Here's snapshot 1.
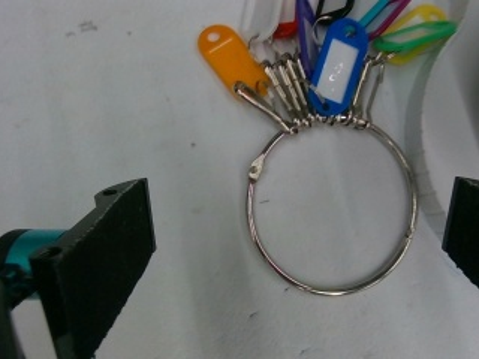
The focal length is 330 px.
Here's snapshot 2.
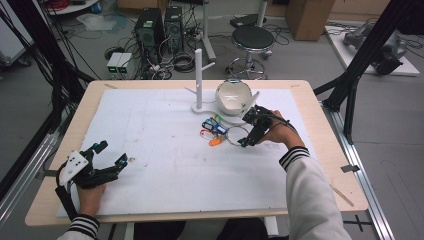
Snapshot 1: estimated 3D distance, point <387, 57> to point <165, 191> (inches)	5.1
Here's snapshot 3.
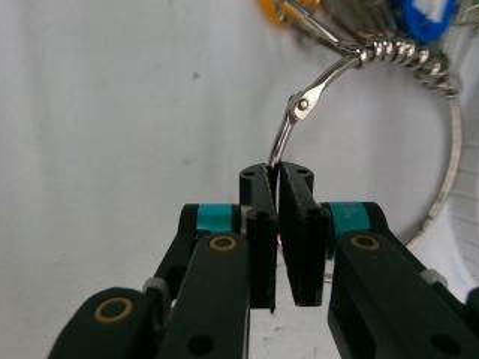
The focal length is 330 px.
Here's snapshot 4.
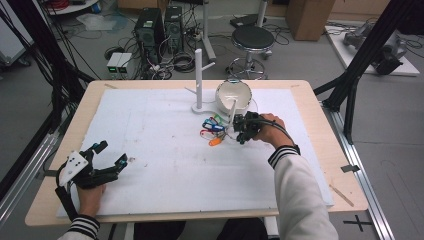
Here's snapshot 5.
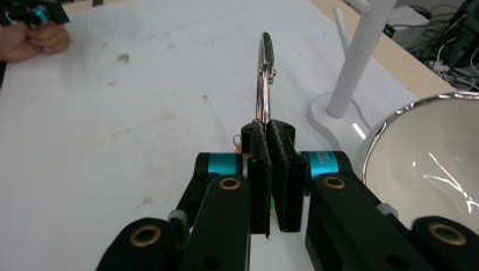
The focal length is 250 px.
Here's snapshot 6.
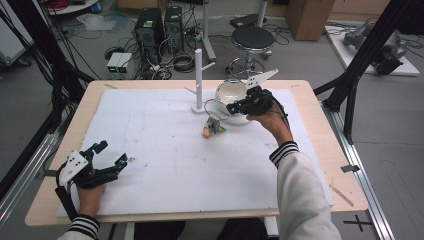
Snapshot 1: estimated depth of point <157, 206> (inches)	6.2
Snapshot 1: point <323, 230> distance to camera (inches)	6.2
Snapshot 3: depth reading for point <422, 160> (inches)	5.3
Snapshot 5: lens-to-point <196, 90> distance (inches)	13.1
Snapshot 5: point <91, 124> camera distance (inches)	12.0
